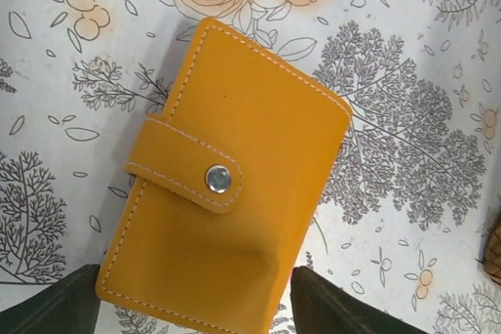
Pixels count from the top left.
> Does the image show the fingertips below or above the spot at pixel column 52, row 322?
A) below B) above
B)
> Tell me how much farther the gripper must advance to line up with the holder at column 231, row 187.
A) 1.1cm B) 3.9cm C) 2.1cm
C)
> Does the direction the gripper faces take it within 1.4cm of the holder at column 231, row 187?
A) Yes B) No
B)
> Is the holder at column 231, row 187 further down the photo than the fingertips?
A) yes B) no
B)
